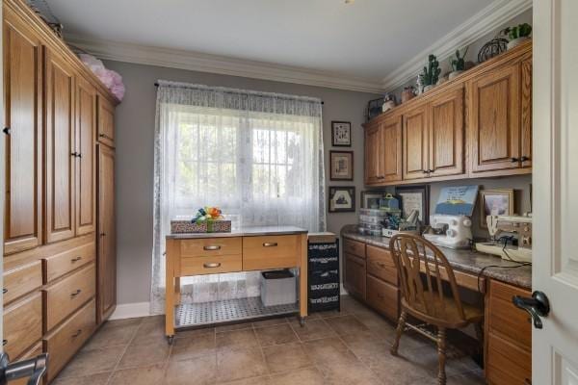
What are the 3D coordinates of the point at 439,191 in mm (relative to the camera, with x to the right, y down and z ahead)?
(1436, -14, 2605)

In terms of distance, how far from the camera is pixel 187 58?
2.75 meters

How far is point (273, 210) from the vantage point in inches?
118

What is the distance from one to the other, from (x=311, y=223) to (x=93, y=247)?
205 centimetres

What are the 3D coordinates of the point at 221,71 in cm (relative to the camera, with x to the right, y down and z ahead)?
(-72, -127, 288)

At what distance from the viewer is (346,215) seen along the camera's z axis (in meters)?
3.34

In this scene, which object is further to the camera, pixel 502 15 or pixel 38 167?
pixel 502 15

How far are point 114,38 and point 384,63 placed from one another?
265cm

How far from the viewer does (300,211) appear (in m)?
3.09

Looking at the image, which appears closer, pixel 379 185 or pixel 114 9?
pixel 114 9

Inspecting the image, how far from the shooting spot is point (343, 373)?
1.85 meters

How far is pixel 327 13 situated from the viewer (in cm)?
213

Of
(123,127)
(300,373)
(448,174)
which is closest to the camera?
(300,373)

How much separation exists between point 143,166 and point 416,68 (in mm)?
2970

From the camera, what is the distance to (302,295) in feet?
8.39

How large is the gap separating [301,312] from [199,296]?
1051mm

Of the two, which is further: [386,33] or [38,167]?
[386,33]

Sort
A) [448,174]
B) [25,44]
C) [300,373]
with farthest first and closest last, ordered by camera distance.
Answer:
[448,174] → [300,373] → [25,44]

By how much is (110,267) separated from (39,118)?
1.49m

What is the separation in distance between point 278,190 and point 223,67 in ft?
4.64

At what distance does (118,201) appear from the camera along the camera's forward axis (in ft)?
8.67

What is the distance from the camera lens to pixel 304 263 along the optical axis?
257cm

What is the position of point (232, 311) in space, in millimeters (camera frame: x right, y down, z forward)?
(-549, 1160, 2666)
